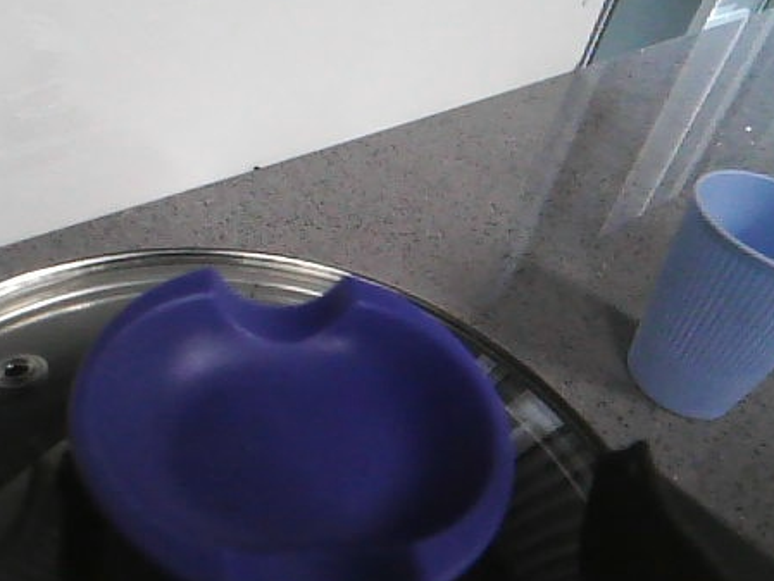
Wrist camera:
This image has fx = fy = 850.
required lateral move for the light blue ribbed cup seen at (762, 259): Right
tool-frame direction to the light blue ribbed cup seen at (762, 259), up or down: Down
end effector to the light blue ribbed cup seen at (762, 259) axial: 22.8 centimeters
